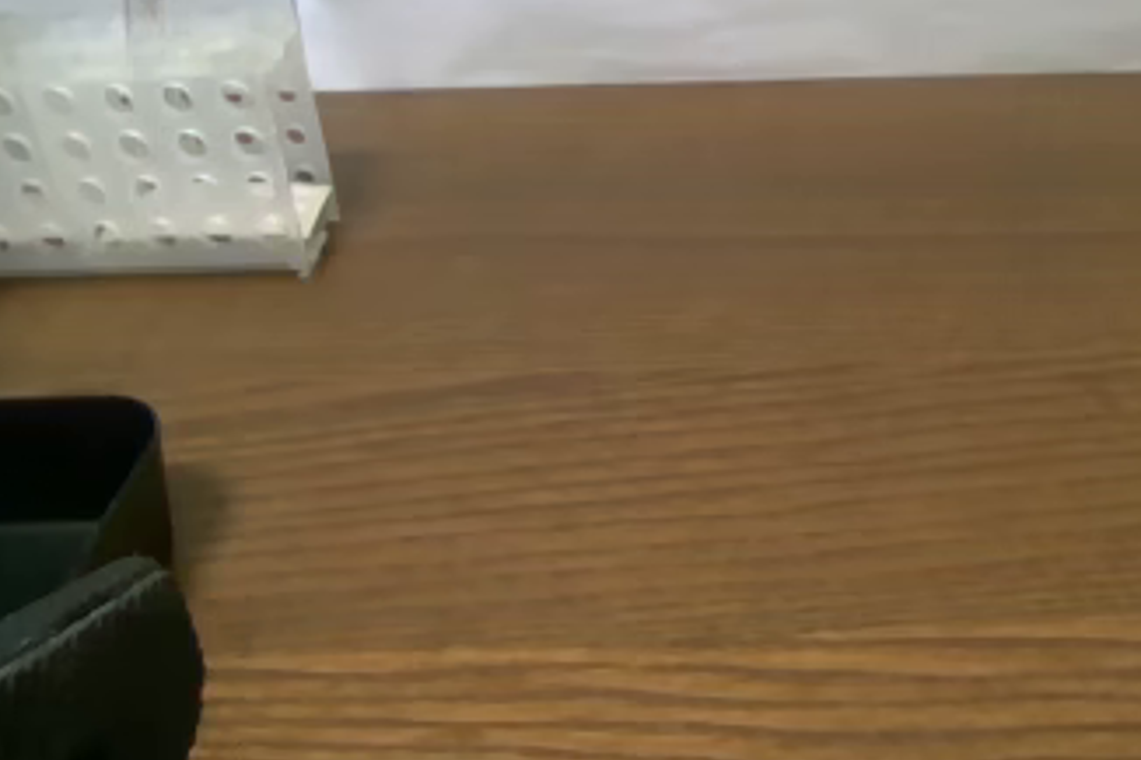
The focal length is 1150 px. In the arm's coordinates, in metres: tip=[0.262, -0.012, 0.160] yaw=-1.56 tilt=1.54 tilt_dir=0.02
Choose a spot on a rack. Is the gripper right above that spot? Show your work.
Rack: at (71, 166)
Spot straight below the gripper: below the picture
Error right in the picture ~ -0.273 m
Error up in the picture ~ 0.332 m
Picture right, in the arm's axes = (cos(yaw), sin(yaw)) = (cos(-1.56), sin(-1.56)) = (0.011, -1.000)
Picture up, in the arm's axes = (-sin(yaw), cos(yaw)) = (1.000, 0.011)
Move = error right * picture right + error up * picture up = -0.273 * (0.011, -1.000) + 0.332 * (1.000, 0.011) = (0.329, 0.277) m
Target = tip + move = (0.262, -0.012) + (0.329, 0.277) = (0.591, 0.265) m
Distance to move = sqrt(0.329**2 + 0.277**2) = 0.430 m
Lined up (within 0.02 m)? 0.430 >= 0.02, so no
